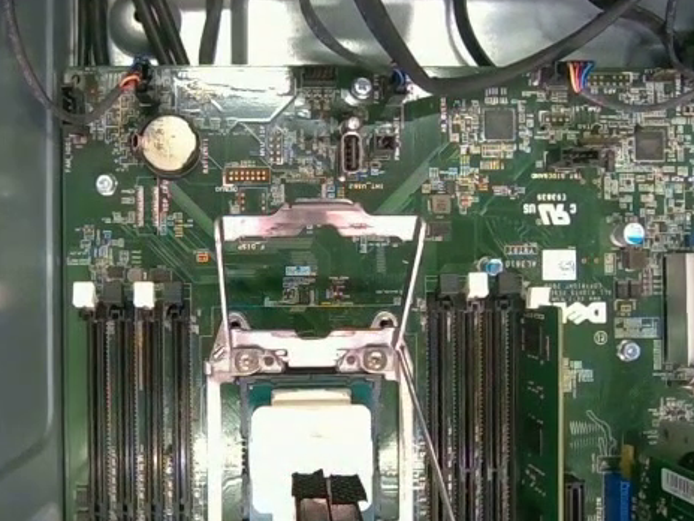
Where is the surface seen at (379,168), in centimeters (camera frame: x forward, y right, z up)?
(22.7, 1.2, 3.5)

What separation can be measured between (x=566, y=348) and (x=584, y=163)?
0.071 meters

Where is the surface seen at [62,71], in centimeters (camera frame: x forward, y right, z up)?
(21.4, -10.7, 7.1)

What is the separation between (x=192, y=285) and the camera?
218 millimetres

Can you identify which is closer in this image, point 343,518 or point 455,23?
point 343,518

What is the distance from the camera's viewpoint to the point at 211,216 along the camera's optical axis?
0.218 metres

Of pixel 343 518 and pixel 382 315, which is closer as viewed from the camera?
pixel 343 518

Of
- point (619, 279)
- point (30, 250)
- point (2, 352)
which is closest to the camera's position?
point (2, 352)

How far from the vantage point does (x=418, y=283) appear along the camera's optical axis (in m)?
0.226

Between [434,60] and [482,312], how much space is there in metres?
0.103

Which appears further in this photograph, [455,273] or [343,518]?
[455,273]

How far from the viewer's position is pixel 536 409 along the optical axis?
212mm

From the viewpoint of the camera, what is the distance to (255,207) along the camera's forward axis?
22.1 centimetres

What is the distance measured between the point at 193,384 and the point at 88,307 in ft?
0.156

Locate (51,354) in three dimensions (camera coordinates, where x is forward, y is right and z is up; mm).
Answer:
(204, -106, -34)

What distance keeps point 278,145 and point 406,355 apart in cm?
9.2

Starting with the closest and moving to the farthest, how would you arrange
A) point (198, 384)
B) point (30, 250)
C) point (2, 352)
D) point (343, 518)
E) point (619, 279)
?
point (343, 518) < point (2, 352) < point (30, 250) < point (198, 384) < point (619, 279)

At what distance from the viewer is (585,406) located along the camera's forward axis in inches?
9.22

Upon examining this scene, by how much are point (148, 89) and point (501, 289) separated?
0.144 m

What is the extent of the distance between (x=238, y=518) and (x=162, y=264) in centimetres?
9.9

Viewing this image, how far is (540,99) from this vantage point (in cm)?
23.5

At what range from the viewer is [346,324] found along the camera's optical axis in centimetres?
22.4

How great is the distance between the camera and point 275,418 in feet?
0.695
